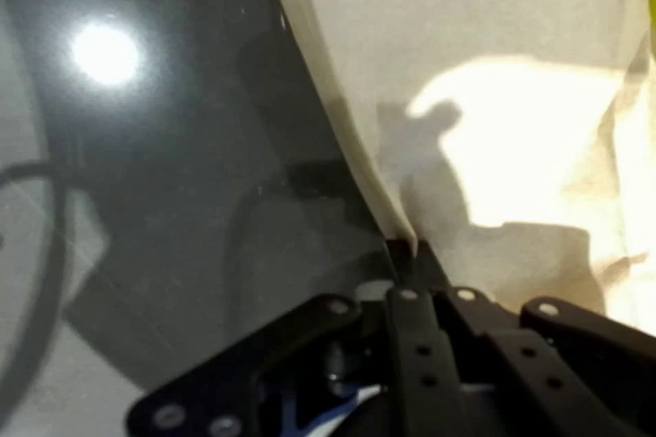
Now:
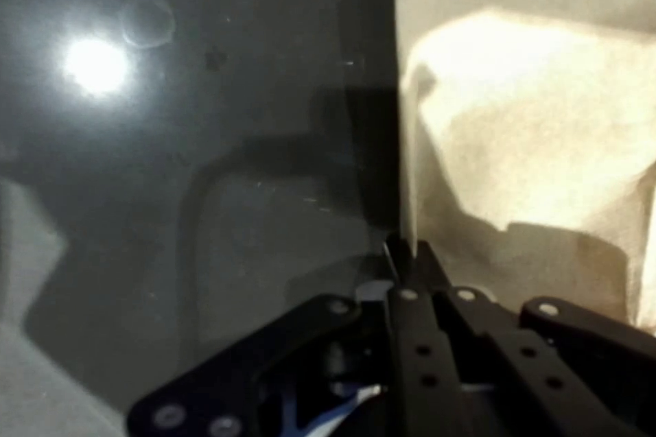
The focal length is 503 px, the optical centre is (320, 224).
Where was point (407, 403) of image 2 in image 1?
on the gripper
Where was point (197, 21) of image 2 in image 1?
out of view
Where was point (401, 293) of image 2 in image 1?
on the gripper
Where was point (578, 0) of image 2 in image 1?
out of view
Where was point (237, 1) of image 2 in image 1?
out of view
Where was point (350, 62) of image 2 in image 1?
out of view
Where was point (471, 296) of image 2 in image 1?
on the gripper
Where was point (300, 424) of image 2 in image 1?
on the gripper
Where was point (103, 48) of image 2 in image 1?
out of view
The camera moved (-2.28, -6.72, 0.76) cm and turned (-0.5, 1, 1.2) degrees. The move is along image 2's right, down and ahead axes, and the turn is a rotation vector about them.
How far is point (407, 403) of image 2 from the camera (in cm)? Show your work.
Same point in image 1: it moves with the camera, so can't triangulate
Depth by eye ≈ 8.2 cm
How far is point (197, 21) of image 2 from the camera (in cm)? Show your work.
Same point in image 1: out of view, so can't triangulate
Depth by eye ≈ 16.3 cm
